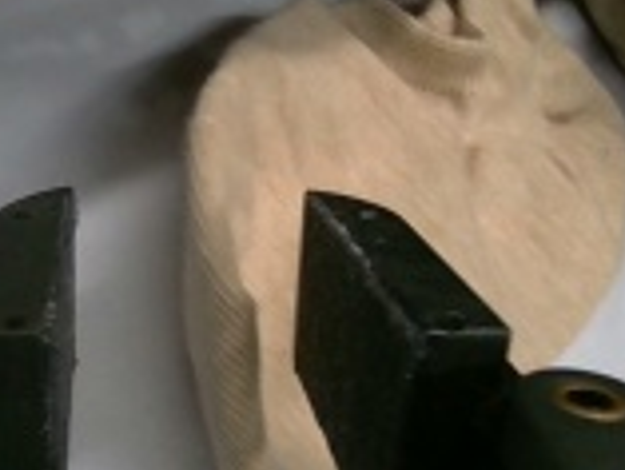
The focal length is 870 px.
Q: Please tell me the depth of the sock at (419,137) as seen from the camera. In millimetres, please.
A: 175 millimetres.
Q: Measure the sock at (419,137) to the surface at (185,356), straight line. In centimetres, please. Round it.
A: 7 centimetres.
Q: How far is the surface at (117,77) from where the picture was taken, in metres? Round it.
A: 0.15 metres.
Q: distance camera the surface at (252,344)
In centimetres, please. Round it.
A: 11 centimetres.
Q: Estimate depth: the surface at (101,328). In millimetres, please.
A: 122 millimetres.
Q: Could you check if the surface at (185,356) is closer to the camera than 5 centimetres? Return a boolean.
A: False
